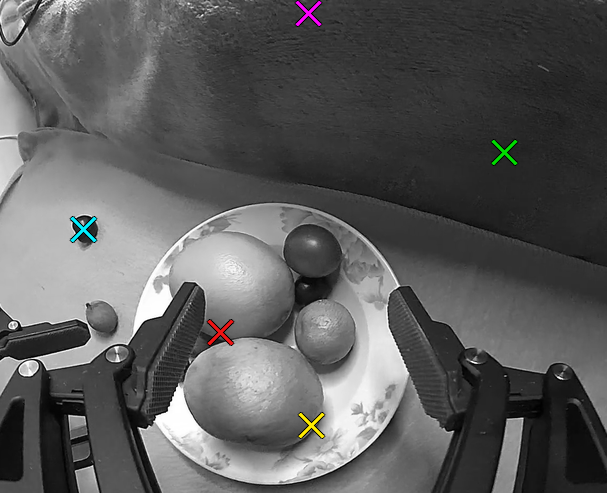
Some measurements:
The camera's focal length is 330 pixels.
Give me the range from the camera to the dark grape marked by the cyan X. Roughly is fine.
270mm
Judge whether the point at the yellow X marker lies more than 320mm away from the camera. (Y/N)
N
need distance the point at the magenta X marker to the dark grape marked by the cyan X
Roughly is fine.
289mm
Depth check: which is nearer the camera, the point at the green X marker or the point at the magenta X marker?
The point at the magenta X marker
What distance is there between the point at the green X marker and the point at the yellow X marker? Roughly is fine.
159mm
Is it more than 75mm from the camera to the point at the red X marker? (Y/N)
Y
